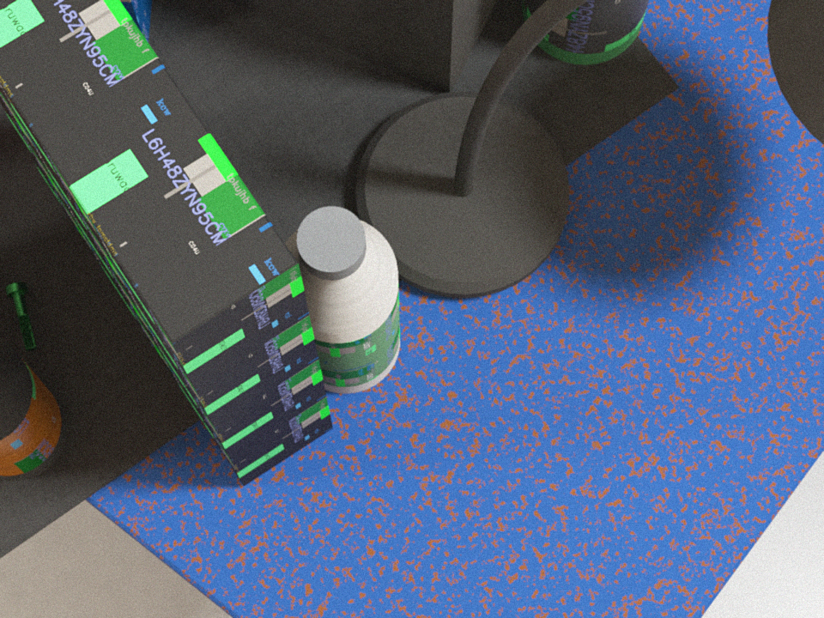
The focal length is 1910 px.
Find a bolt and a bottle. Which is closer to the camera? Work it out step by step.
Bolt: pixel (22, 312), depth ≈ 99.8 cm
Bottle: pixel (348, 297), depth ≈ 85.7 cm
Depths: 85.7 < 99.8
Answer: bottle
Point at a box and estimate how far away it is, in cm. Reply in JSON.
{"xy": [166, 224], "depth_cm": 70.5}
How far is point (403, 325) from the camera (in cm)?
100.7
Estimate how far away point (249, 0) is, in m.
1.039
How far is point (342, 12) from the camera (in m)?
0.995
